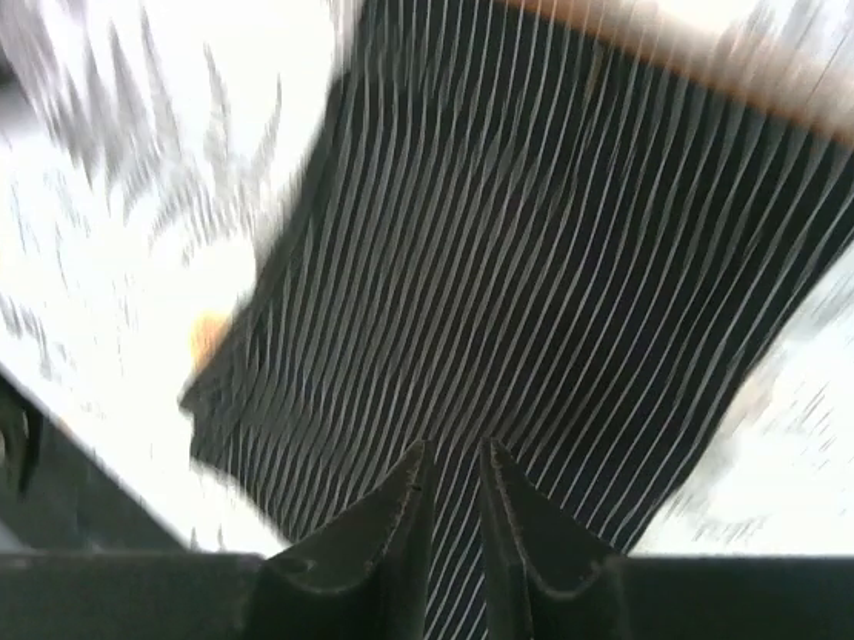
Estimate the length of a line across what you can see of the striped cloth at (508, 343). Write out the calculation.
Actual span ≈ 16.5 cm
Opposite edges: (303, 196), (686, 471)
Apparent span = √((686 - 303)² + (471 - 196)²) = 472 px
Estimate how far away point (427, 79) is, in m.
0.19
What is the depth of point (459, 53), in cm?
18.2
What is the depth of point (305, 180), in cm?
22.2
